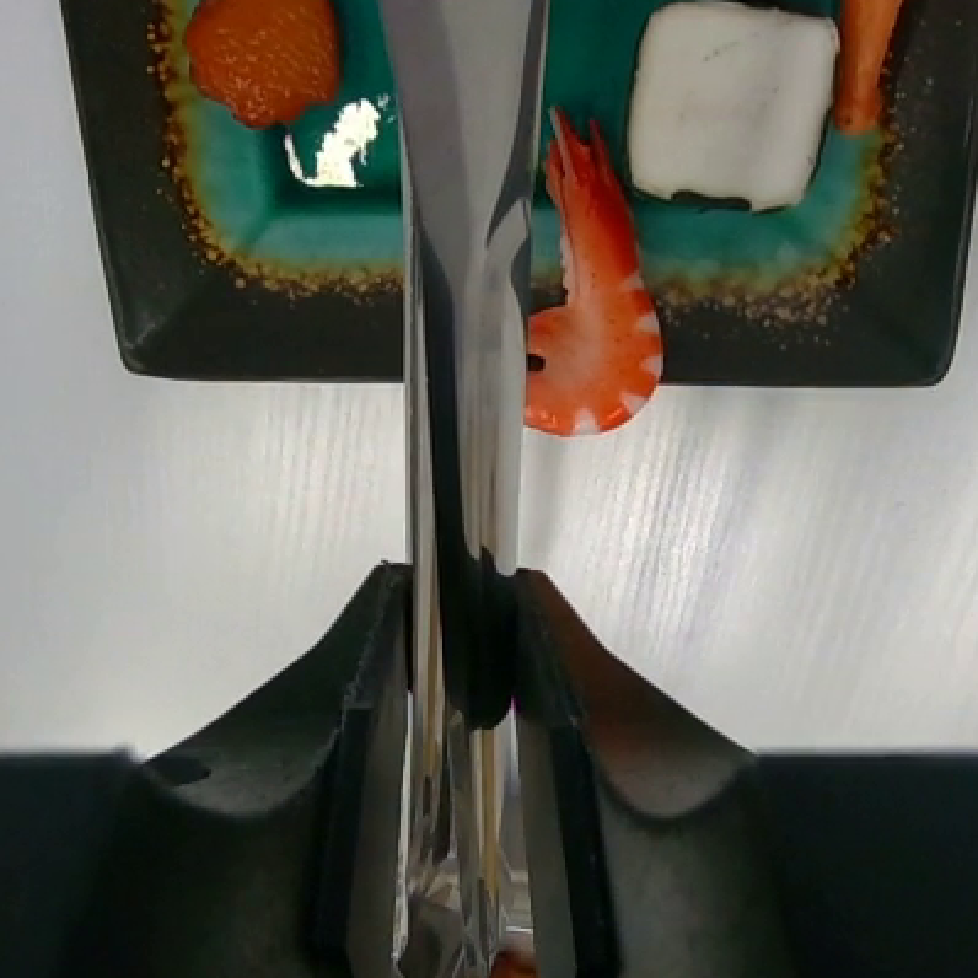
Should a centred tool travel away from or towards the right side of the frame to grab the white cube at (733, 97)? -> towards
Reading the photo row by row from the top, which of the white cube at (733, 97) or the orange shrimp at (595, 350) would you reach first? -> the white cube
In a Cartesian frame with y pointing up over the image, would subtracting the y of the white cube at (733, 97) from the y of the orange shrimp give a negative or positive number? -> negative
